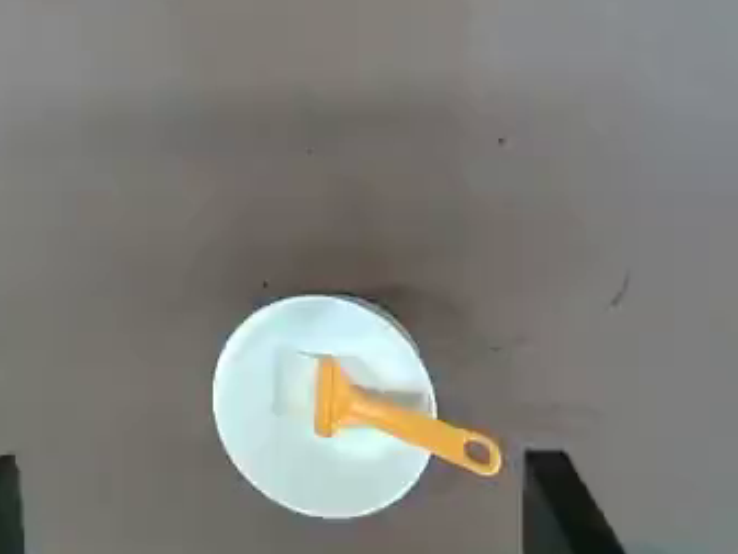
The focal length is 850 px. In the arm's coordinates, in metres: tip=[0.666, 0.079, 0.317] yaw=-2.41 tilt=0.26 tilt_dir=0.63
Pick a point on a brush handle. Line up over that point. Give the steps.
Brush handle: pixel (442, 436)
Where the gripper would land: (460, 211)
Offset right in the image ≈ -0.004 m
Offset up in the image ≈ -0.106 m
Image right, in the arm's axes = (cos(yaw), sin(yaw)) = (cos(-2.41), sin(-2.41)) = (-0.744, -0.668)
Image up, in the arm's axes = (-sin(yaw), cos(yaw)) = (0.668, -0.744)
Move = offset right × image right + offset up × image up = -0.004 × (-0.744, -0.668) + (-0.106) × (0.668, -0.744) = (-0.068, 0.082) m
New position = tip + move = (0.666, 0.079) + (-0.068, 0.082) = (0.598, 0.161) m
Length of the move = √((-0.068)² + 0.082²) = 0.107 m
Lined up before moving (within 0.02 m)? 0.107 ≥ 0.02, so no
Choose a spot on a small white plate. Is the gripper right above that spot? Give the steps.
Small white plate: pixel (354, 473)
Where the gripper would land: (460, 211)
Offset right in the image ≈ -0.053 m
Offset up in the image ≈ -0.142 m
Image right, in the arm's axes = (cos(yaw), sin(yaw)) = (cos(-2.41), sin(-2.41)) = (-0.744, -0.668)
Image up, in the arm's axes = (-sin(yaw), cos(yaw)) = (0.668, -0.744)
Move = offset right × image right + offset up × image up = -0.053 × (-0.744, -0.668) + (-0.142) × (0.668, -0.744) = (-0.055, 0.141) m
New position = tip + move = (0.666, 0.079) + (-0.055, 0.141) = (0.611, 0.220) m
Length of the move = √((-0.055)² + 0.141²) = 0.151 m
Lined up (within 0.02 m)? 0.151 ≥ 0.02, so no
